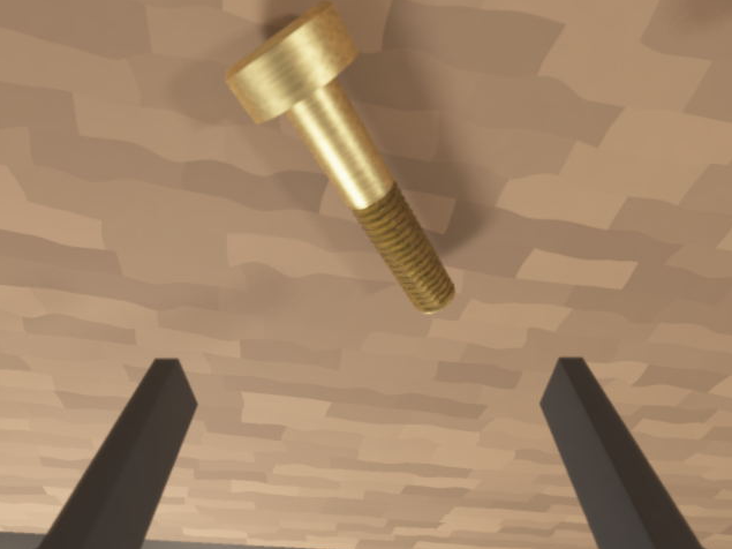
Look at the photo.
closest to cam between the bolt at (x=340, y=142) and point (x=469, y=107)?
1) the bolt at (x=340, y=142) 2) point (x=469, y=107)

1

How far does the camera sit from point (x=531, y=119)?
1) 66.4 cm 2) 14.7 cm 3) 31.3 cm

2

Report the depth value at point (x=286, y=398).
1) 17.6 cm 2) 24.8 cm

2

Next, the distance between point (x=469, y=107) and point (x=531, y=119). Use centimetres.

2.4 cm.

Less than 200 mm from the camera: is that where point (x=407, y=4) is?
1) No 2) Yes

2

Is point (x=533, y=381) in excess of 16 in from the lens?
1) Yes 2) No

2

